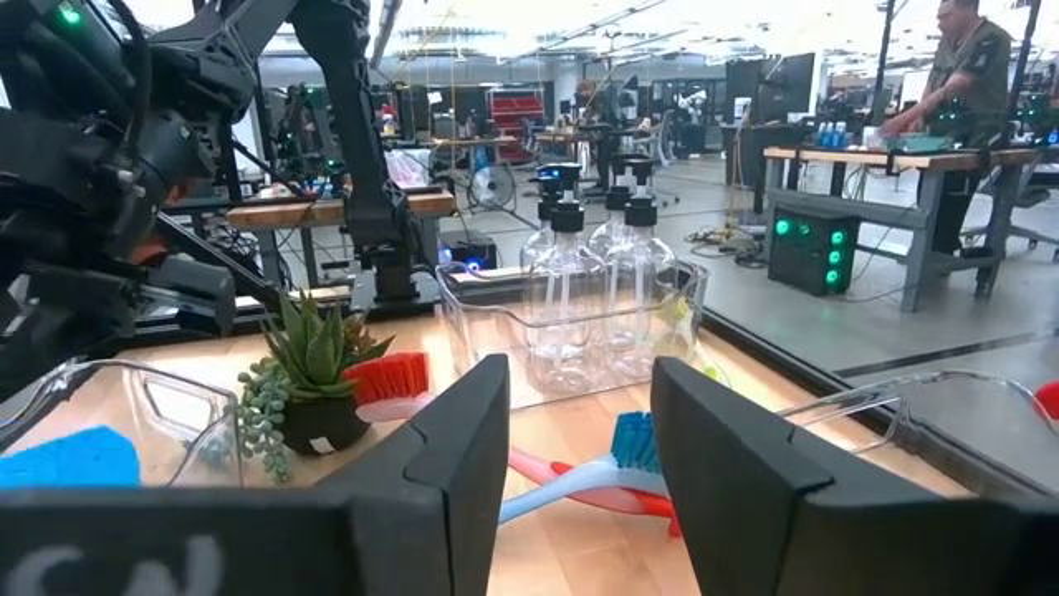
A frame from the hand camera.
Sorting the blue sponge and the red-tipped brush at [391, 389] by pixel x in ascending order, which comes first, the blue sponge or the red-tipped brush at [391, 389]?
The blue sponge

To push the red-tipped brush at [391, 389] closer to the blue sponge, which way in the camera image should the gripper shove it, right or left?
Left

